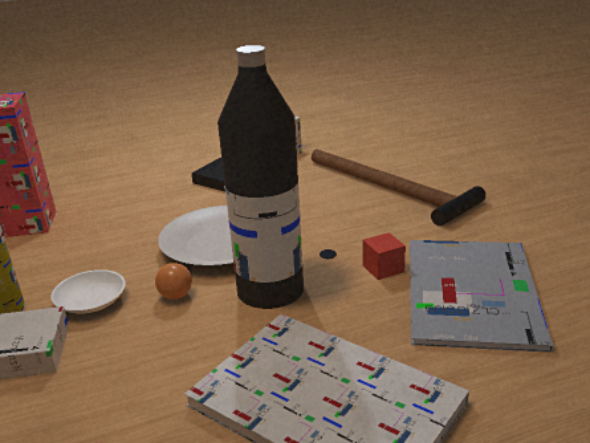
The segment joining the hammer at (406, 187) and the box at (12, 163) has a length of 60.7 centimetres.
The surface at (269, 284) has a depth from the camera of 78.6 centimetres.
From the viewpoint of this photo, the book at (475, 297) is 78.5 centimetres away.
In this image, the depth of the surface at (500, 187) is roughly 107.5 centimetres.
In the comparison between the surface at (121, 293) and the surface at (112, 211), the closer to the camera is the surface at (121, 293).
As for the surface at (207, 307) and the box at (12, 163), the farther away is the box at (12, 163).
